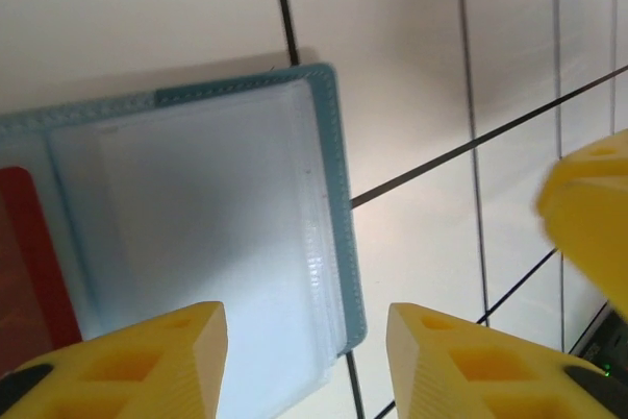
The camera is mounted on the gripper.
What left-right shift would put the TCP in line with the red credit card (centimetres)?
=> 6.0 centimetres to the left
My hand camera: how far up or down to the red credit card from my aim (centimetres)?
=> 0.7 centimetres up
